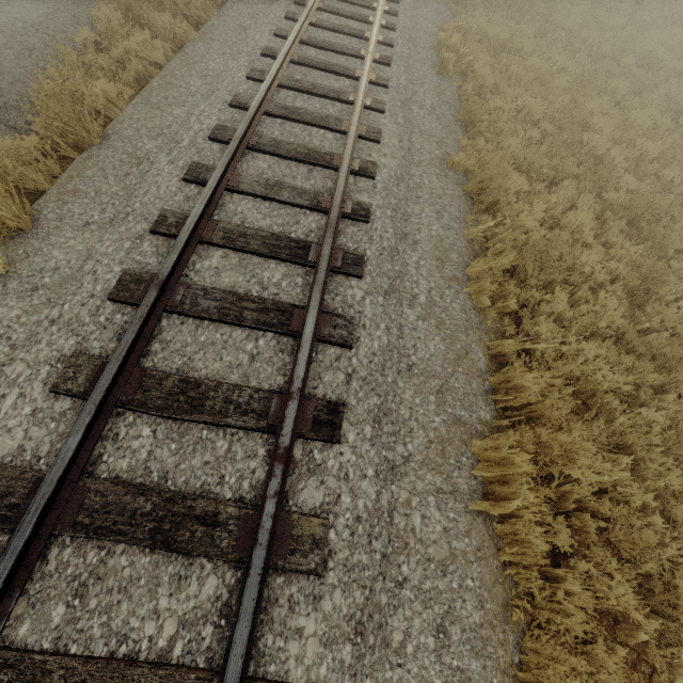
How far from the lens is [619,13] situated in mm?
13641

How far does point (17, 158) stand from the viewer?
454 centimetres

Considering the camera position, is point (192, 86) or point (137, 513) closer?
point (137, 513)

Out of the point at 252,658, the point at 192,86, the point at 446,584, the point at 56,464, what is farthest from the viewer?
the point at 192,86

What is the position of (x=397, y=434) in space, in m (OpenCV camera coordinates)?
(0.55, 0.92, 3.38)

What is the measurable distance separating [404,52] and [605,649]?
34.3ft

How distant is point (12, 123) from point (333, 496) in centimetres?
761

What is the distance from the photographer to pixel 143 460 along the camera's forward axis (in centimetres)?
276

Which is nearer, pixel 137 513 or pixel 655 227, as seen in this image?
pixel 137 513

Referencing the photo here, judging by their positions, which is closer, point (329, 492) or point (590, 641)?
point (329, 492)

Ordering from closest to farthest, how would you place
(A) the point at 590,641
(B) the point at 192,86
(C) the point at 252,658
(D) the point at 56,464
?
(C) the point at 252,658
(D) the point at 56,464
(A) the point at 590,641
(B) the point at 192,86

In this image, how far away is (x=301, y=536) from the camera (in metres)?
2.63

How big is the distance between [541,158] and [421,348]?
585 cm

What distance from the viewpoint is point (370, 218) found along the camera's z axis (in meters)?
4.70

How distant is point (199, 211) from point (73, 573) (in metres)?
3.46

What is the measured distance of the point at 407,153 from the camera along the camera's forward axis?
587 cm

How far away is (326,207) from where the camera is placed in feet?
15.0

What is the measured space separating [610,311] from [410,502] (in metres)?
3.99

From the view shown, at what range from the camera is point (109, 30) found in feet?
22.4

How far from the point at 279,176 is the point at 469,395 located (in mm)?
3857

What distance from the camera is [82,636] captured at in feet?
7.22

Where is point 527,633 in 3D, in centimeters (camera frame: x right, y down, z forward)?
(162, 255, 298)

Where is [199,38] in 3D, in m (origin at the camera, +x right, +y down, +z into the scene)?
(-2.87, -6.09, 6.88)
